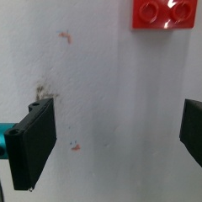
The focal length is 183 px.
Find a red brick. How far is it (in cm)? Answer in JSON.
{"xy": [164, 13], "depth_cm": 9.2}
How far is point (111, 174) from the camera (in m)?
0.182
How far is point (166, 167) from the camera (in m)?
0.174
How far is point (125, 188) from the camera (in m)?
0.185
